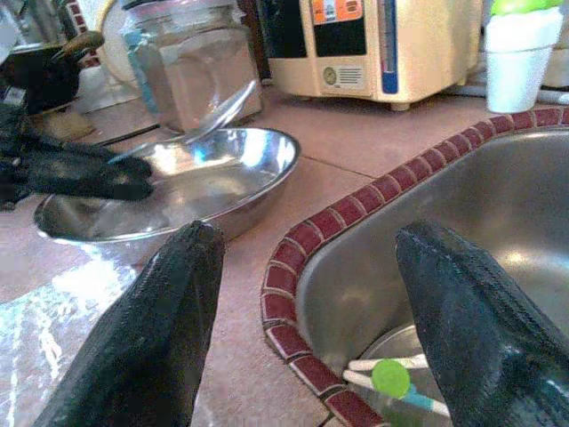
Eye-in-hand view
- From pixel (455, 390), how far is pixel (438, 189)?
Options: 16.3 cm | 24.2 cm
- 24.2 cm
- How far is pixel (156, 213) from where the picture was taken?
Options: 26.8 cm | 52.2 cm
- 26.8 cm
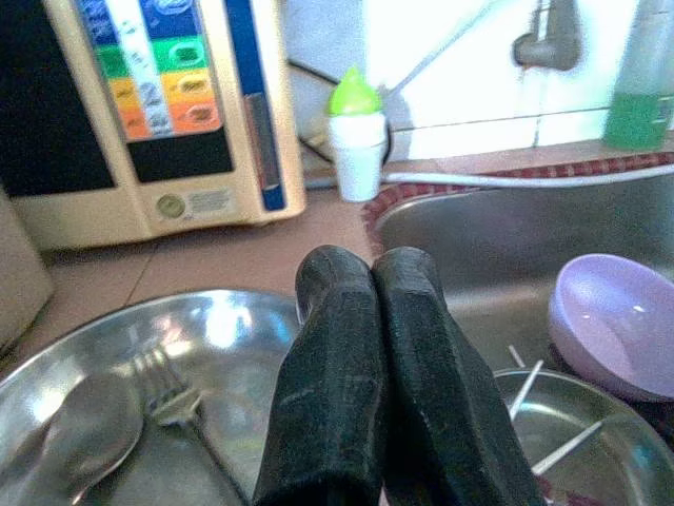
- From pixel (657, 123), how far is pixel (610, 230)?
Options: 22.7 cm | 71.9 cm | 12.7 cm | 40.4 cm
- 12.7 cm
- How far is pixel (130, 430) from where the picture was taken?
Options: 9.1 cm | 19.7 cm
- 19.7 cm
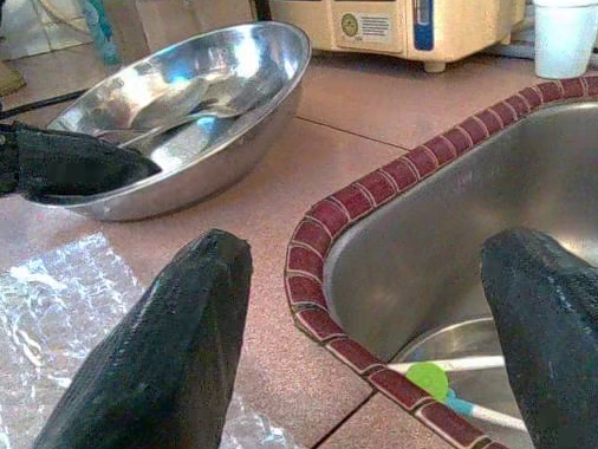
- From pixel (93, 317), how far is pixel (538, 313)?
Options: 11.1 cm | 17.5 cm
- 17.5 cm
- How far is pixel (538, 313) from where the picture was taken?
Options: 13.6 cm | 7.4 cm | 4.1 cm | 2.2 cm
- 7.4 cm
